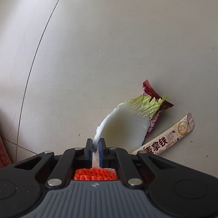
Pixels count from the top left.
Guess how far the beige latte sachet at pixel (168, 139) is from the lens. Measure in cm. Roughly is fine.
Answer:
around 18 centimeters
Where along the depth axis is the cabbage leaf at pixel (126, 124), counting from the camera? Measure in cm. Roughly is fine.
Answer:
around 17 centimeters
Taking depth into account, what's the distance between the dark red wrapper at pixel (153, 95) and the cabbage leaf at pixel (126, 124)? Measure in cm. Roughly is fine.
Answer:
around 6 centimeters
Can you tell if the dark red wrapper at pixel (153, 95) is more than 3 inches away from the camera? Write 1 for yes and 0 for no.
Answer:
1
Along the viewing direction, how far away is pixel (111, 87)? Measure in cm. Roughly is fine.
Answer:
around 21 centimeters
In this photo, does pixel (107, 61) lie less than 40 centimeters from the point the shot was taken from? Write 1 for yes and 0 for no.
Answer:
1
